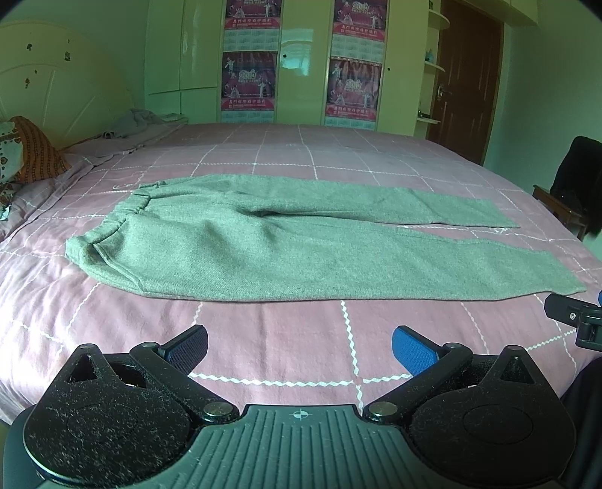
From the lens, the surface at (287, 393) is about twenty-three centimetres away.
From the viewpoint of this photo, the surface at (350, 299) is thirty-four centimetres away.
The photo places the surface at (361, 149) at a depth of one hundred eight centimetres.
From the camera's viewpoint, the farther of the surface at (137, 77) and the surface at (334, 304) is the surface at (137, 77).
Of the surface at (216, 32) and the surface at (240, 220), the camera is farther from the surface at (216, 32).
